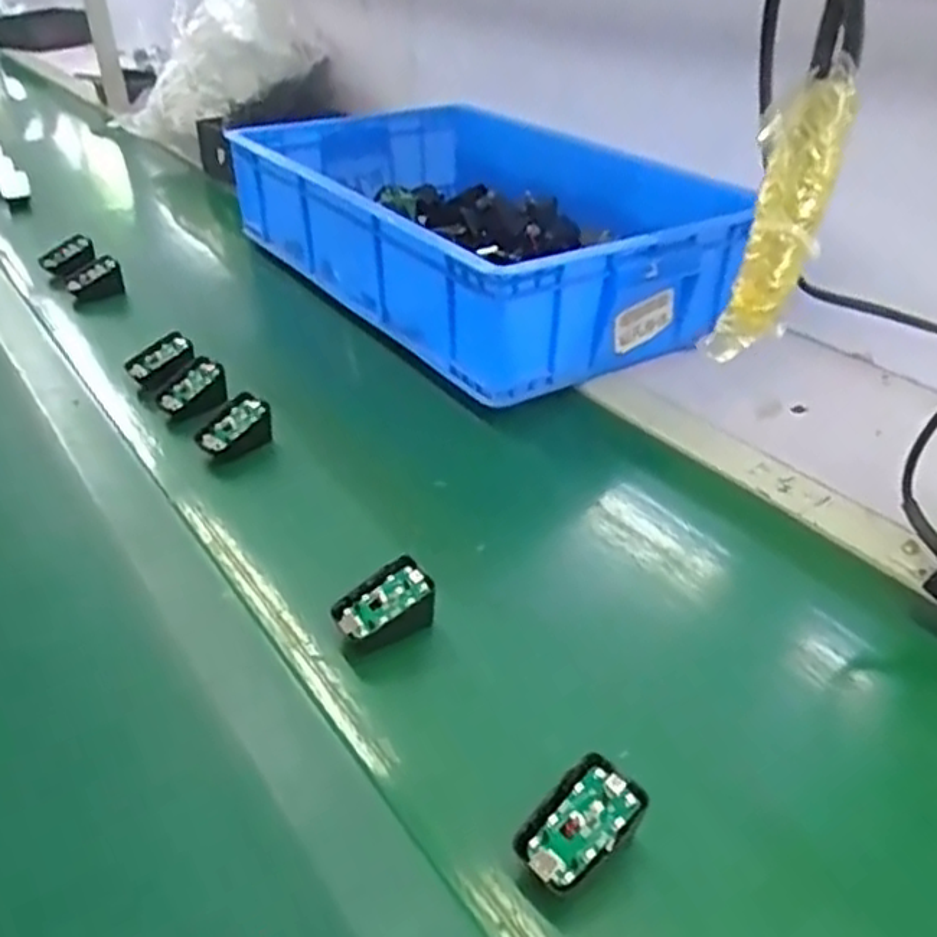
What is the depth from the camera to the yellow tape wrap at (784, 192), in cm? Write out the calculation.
Edges: (810, 74), (728, 361)
Actual size across the line of sight ~ 7.5 cm
Apparent size = sqrt((810 - 728)**2 + (361 - 74)**2) = 298 px
Focal length ~ 860 px
Depth = focal length * actual size / apparent size = 860 * 7.5 / 298 = 21.6 cm
